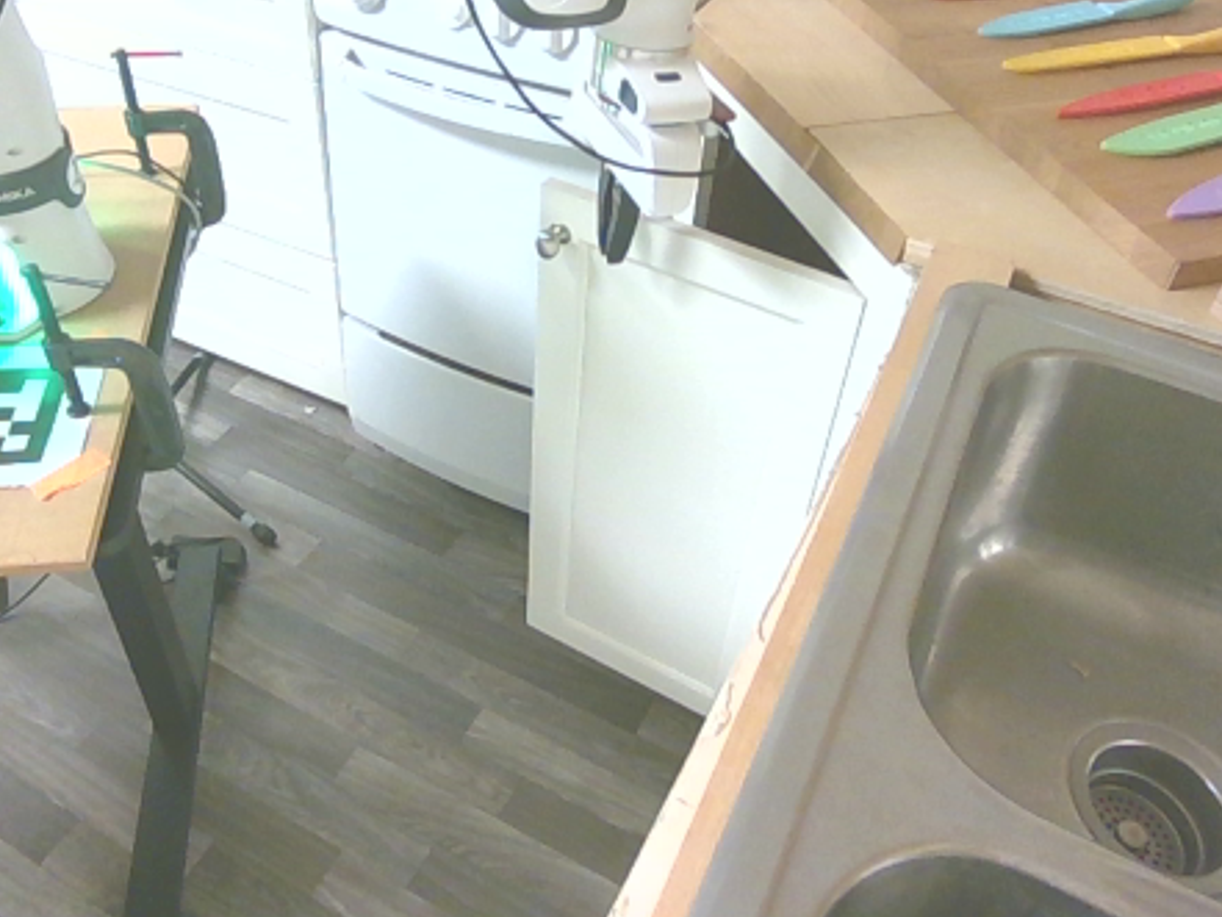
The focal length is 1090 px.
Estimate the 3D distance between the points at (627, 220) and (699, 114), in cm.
15.4
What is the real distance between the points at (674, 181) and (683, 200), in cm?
2.1
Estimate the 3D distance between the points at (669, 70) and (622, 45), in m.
0.04
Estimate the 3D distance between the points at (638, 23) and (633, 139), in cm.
10.0
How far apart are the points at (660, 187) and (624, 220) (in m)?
0.12
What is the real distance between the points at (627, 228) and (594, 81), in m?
0.15
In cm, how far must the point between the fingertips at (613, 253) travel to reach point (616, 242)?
2.2
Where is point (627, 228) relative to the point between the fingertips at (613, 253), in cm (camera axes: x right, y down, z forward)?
1.1, -2.1, -2.9
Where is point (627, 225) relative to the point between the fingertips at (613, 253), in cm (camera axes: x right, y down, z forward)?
1.1, -2.4, -3.2
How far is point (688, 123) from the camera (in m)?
0.88
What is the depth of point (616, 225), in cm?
99.4
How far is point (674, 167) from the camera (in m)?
0.87
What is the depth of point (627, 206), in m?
0.98
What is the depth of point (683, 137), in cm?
87.0
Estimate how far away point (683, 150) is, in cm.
87.1
